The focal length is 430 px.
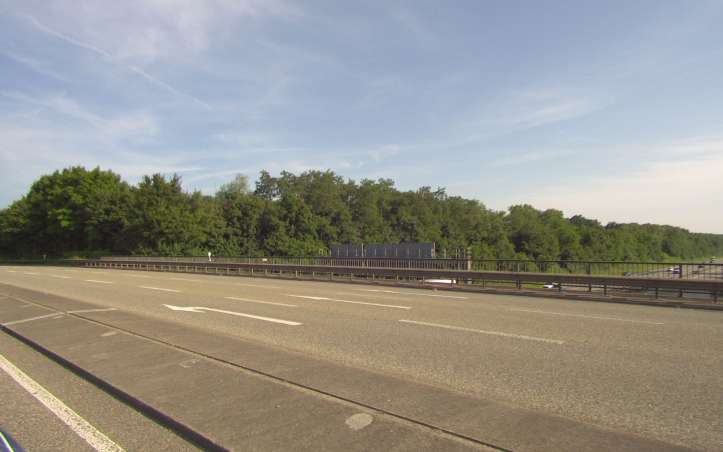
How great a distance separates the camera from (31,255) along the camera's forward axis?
67.1 m

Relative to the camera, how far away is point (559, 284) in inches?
565

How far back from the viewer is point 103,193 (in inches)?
2029

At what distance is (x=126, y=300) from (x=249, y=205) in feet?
139

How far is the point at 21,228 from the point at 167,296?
232ft

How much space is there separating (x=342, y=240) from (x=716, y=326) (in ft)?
181

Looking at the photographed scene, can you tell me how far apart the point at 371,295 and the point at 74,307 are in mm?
8611

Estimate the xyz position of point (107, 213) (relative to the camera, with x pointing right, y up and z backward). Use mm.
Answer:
(-30828, 1485, -51173)

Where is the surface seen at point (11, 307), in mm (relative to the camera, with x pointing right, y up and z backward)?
(-8022, -1821, -9585)

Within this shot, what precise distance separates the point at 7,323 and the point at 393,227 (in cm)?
6551

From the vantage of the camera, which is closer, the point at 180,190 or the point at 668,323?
the point at 668,323

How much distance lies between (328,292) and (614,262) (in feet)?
31.8

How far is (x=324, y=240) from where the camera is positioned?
61.2 m

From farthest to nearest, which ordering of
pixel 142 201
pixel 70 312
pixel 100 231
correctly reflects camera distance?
pixel 100 231 > pixel 142 201 > pixel 70 312

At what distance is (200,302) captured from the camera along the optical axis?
38.0ft

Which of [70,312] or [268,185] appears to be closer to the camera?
[70,312]

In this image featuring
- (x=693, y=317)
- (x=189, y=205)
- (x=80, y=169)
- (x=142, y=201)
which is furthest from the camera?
(x=80, y=169)

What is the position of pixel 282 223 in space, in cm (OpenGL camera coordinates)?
(-1075, 37, -5783)

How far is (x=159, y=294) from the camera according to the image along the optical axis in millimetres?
14051

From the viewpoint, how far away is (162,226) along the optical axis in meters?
42.9

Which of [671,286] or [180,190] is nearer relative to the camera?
[671,286]

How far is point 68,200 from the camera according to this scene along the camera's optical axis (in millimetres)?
51081

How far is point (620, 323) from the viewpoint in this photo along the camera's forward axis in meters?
8.70
